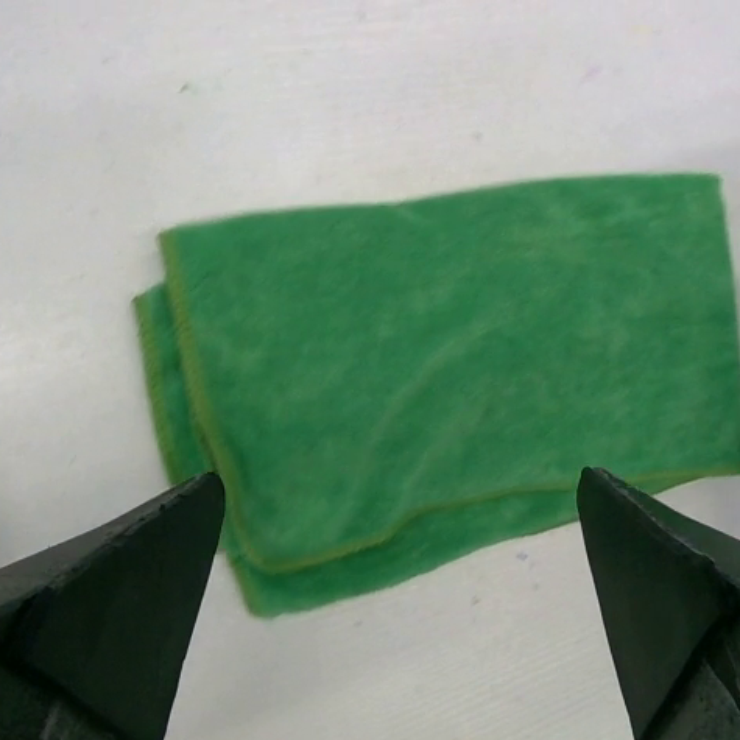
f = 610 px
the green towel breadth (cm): 16.6
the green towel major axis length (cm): 28.7
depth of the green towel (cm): 28.2
